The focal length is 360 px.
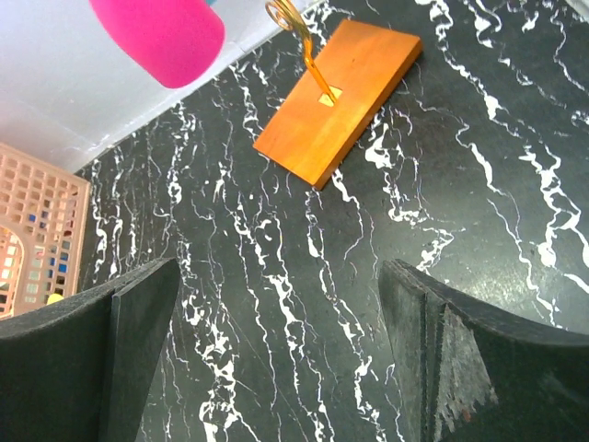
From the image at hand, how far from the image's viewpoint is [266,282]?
43.3cm

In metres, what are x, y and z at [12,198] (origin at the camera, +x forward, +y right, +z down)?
(0.553, -0.437, -0.040)

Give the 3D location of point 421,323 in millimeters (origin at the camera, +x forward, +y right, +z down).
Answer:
(105, 37, 29)

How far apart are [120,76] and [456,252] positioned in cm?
58.8

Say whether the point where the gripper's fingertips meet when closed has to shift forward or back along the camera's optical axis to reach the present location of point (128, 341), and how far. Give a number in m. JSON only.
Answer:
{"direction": "back", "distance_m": 0.044}

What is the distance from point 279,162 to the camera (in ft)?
1.494

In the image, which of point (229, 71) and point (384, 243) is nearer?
point (384, 243)

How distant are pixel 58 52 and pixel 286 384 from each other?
586 millimetres

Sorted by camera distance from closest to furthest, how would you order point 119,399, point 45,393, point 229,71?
point 45,393
point 119,399
point 229,71

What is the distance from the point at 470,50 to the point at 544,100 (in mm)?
103

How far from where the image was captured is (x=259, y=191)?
48.2cm

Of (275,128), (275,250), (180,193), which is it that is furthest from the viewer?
(180,193)

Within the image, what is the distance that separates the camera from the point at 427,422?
3.95 inches

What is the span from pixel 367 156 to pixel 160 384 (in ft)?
1.261

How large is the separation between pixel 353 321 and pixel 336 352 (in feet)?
0.117

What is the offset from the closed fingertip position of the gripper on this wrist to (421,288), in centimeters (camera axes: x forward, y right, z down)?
(-4.3, 4.5, 0.2)

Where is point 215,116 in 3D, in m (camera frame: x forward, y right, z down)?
(0.574, -0.126, -0.171)

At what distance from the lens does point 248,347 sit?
417 mm

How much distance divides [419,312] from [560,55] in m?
0.390

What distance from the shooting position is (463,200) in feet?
1.171

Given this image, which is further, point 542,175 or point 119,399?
point 542,175

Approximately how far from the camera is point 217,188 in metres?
0.521

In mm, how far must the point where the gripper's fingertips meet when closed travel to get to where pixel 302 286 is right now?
266

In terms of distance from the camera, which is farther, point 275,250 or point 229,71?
point 229,71

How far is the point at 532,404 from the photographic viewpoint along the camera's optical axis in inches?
2.39

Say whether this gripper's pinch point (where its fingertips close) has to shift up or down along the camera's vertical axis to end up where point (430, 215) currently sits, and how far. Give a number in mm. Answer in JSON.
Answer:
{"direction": "up", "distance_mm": 26}

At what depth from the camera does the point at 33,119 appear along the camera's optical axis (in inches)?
25.10
